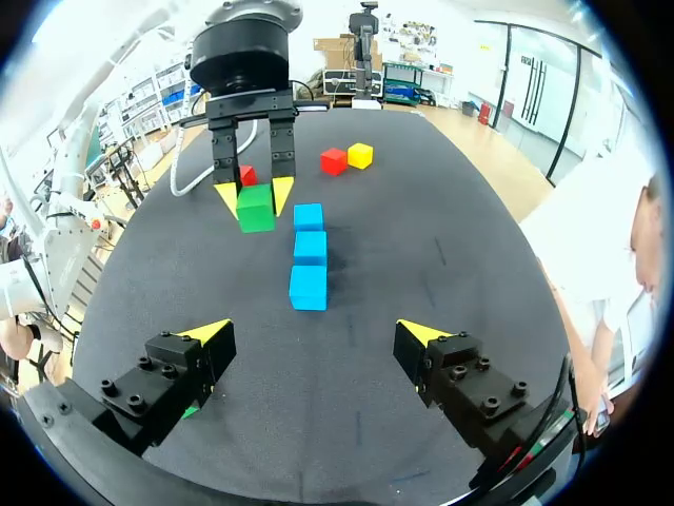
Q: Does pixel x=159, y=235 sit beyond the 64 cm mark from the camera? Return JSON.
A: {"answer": false}
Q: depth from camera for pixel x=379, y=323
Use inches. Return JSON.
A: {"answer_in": 7.3}
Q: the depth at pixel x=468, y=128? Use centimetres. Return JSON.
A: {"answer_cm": 261.1}
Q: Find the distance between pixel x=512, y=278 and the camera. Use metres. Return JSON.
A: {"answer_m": 0.198}
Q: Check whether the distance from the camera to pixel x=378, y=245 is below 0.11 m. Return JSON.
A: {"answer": false}
